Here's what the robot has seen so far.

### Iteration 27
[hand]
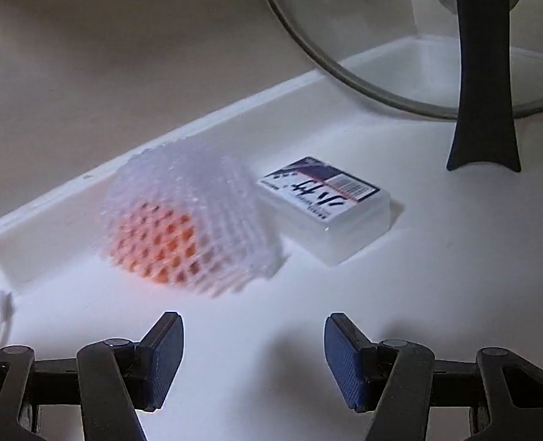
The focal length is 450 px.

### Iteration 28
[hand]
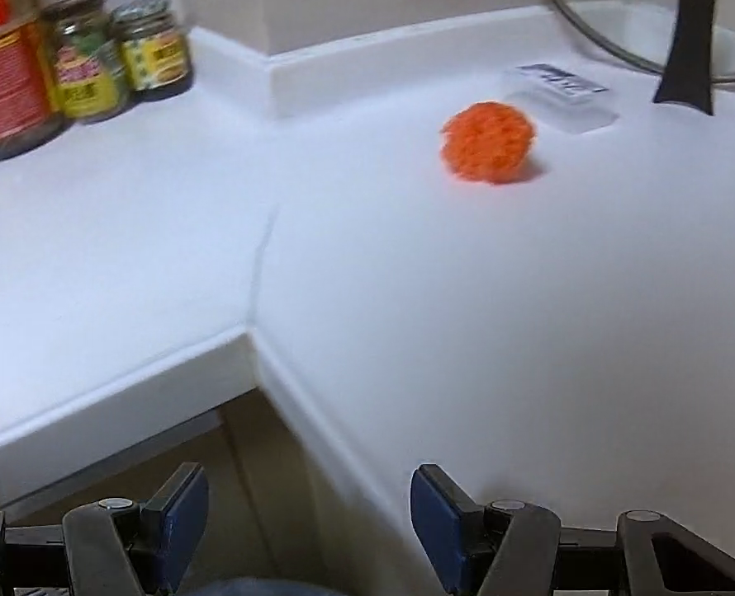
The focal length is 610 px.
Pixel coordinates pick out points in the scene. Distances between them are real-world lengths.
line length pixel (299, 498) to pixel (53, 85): 45 cm.
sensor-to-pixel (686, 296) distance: 30 cm.
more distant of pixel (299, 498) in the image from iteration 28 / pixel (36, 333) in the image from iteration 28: Pixel (299, 498) in the image from iteration 28.
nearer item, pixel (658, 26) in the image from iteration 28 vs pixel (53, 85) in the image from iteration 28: Pixel (53, 85) in the image from iteration 28.
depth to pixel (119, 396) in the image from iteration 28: 27 cm.
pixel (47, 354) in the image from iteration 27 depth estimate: 25 cm.
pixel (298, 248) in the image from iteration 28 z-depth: 35 cm.
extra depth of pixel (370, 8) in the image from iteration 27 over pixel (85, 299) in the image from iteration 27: 13 cm.
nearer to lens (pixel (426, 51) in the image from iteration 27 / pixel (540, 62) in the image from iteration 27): Pixel (540, 62) in the image from iteration 27.
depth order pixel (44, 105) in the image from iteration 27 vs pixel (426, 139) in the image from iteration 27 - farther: Pixel (426, 139) in the image from iteration 27.
